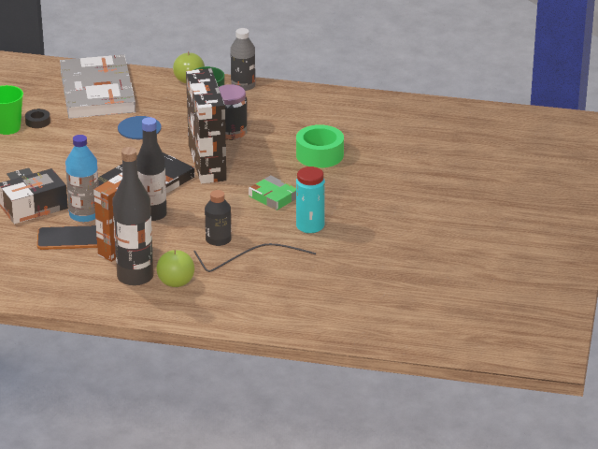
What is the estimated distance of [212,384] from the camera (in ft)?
18.218

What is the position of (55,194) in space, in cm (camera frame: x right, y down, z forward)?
(-52.4, -6.5, 452.4)

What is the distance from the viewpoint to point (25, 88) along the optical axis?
499.8 centimetres

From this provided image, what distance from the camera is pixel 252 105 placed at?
16.183 feet

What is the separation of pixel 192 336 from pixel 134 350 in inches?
60.14

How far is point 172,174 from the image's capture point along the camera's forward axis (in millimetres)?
4629

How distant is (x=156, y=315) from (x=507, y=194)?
2.862 ft

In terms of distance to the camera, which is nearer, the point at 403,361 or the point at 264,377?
the point at 403,361

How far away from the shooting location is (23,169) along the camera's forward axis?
4.692 metres

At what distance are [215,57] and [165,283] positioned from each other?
2828mm

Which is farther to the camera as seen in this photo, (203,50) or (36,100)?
(203,50)

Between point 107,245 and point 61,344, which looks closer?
point 107,245

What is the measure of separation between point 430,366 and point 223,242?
58.9 cm

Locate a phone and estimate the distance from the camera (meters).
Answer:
(66, 238), 4.450 meters

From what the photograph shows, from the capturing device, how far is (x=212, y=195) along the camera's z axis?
4.397m

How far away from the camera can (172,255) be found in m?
4.283

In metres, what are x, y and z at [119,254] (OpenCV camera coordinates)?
(-0.367, 0.062, 4.293)

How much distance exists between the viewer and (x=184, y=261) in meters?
4.278
